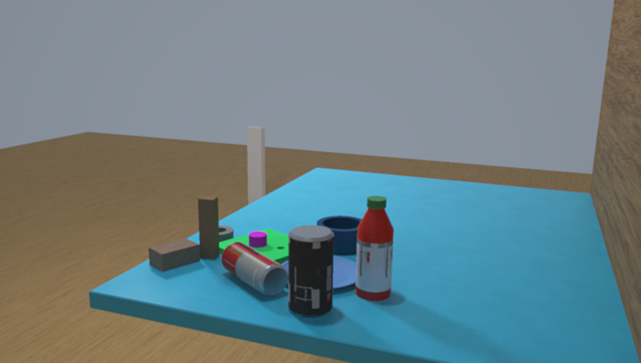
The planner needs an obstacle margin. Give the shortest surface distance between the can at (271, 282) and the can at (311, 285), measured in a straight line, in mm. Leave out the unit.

30

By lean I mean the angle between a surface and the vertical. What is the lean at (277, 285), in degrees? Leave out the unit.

0

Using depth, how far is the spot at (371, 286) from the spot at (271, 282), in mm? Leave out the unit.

154

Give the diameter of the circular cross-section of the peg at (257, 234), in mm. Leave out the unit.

35

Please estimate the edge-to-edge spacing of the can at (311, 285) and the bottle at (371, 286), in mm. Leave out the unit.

53

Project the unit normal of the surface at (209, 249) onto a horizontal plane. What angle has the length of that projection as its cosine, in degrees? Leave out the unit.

0

